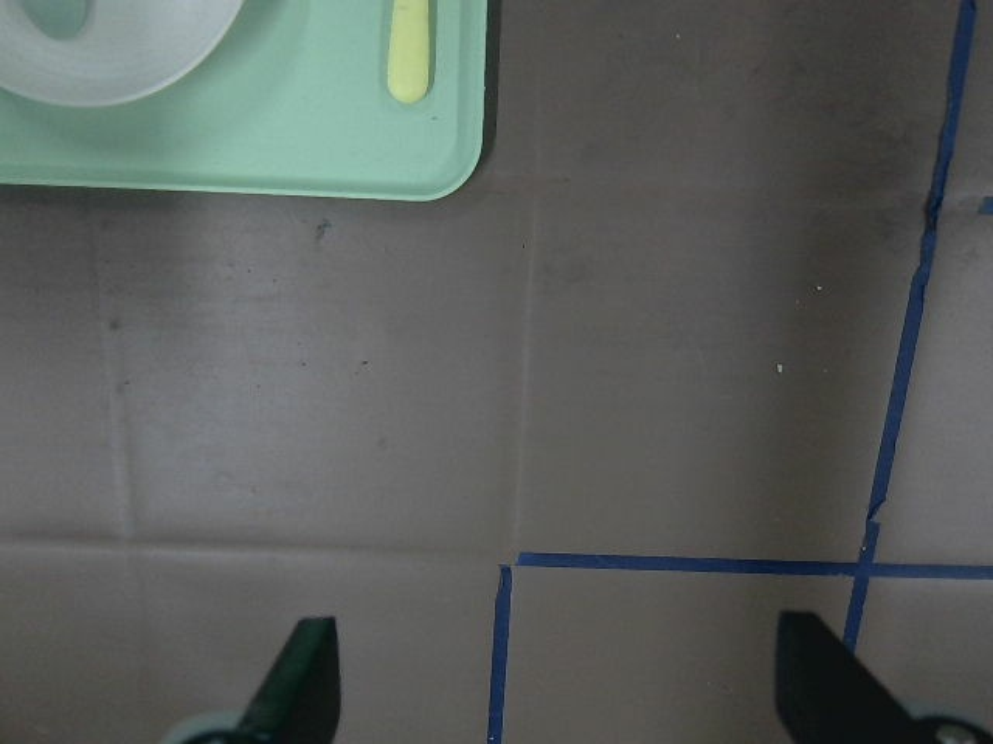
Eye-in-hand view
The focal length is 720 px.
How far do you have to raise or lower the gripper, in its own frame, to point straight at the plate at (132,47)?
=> up: 20.7 centimeters
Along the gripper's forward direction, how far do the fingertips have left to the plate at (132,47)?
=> 25.3 centimeters
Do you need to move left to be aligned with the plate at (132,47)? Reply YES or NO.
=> YES
